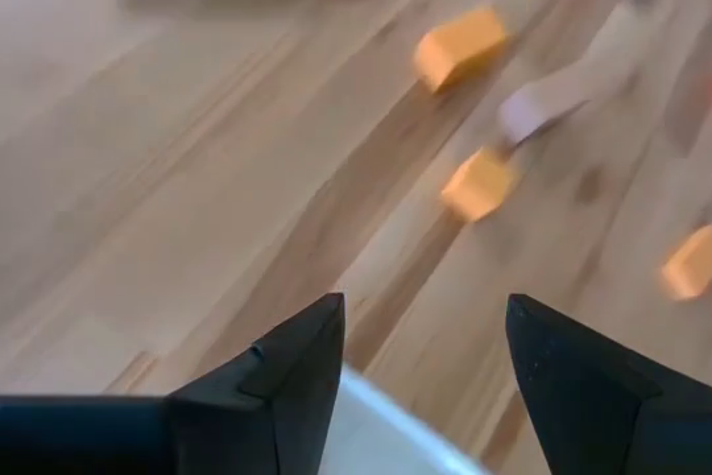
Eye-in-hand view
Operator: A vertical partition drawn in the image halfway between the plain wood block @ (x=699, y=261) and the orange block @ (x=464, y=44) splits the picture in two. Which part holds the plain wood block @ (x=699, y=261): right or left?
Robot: right
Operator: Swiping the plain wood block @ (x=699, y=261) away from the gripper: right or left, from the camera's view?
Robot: right
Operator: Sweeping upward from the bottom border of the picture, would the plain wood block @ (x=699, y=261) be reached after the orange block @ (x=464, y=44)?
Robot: no
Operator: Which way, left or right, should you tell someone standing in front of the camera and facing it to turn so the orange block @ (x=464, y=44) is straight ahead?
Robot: left
